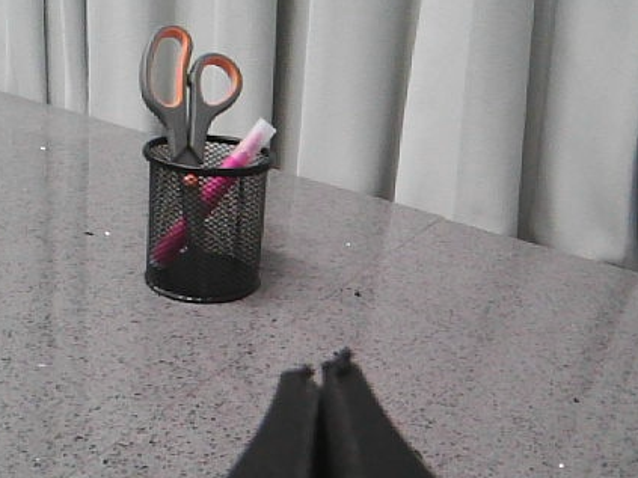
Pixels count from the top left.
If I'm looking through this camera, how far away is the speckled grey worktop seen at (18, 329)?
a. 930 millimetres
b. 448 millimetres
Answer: b.
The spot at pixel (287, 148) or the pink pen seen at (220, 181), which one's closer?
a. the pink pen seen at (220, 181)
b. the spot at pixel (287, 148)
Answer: a.
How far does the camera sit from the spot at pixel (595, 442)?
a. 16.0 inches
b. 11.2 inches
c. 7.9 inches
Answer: a.
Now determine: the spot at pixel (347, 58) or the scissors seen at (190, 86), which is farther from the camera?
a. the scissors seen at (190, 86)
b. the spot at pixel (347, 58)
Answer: b.
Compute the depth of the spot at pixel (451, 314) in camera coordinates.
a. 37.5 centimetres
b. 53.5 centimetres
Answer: b.
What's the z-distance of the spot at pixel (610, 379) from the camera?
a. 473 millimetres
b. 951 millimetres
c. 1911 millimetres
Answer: a.
